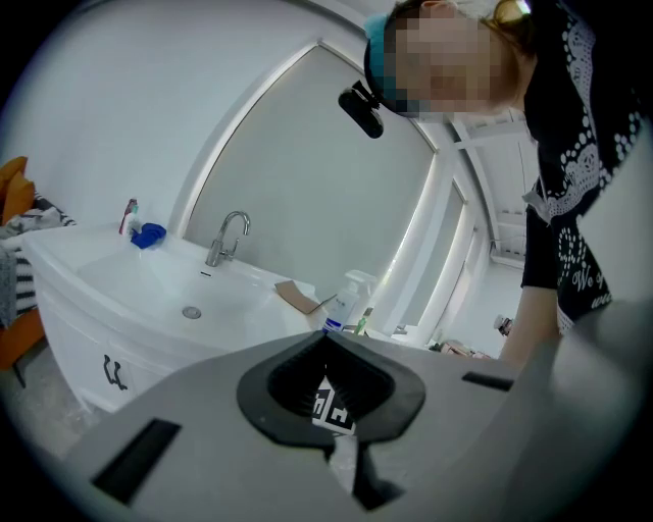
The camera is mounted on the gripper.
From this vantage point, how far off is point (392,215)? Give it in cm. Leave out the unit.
122
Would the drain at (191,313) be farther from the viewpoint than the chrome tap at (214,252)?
no
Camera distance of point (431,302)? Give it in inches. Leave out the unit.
75
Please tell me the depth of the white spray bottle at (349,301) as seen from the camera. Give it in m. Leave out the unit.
0.42
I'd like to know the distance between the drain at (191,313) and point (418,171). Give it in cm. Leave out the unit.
186
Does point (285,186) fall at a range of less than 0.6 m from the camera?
no
